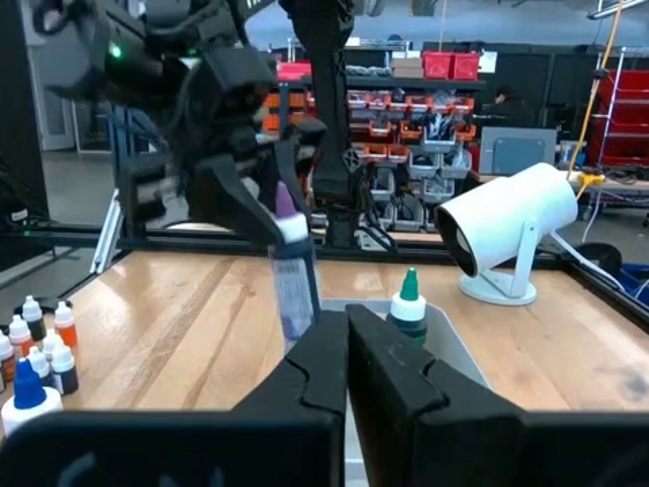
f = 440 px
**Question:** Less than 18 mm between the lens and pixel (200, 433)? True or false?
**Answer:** false

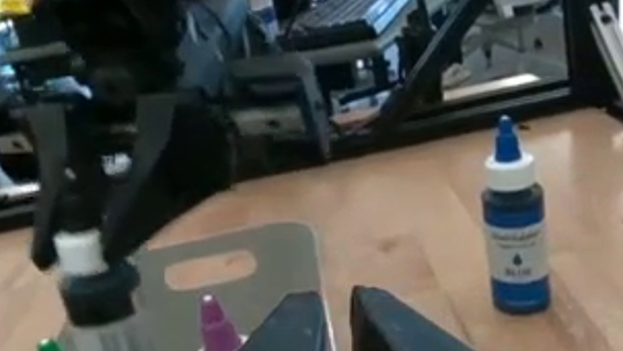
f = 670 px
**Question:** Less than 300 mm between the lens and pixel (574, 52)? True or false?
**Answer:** false

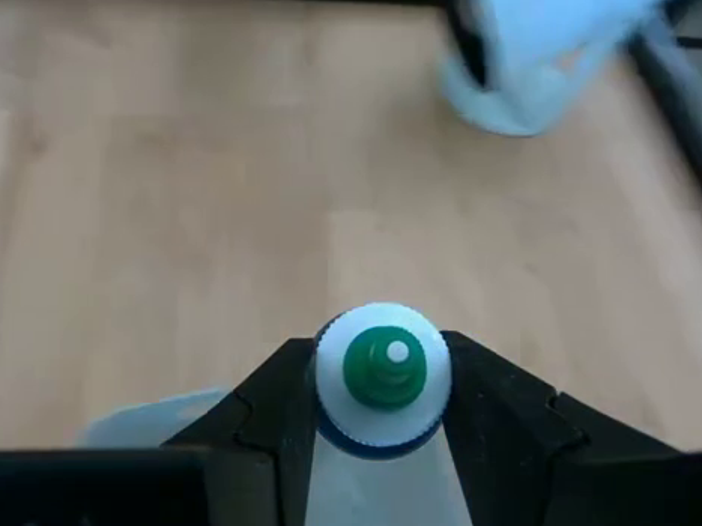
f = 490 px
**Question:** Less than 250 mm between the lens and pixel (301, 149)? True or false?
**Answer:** false

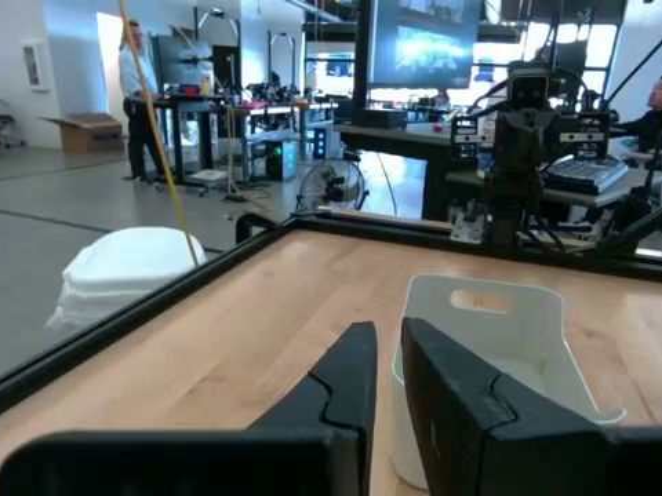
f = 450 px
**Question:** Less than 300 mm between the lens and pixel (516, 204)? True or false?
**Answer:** false

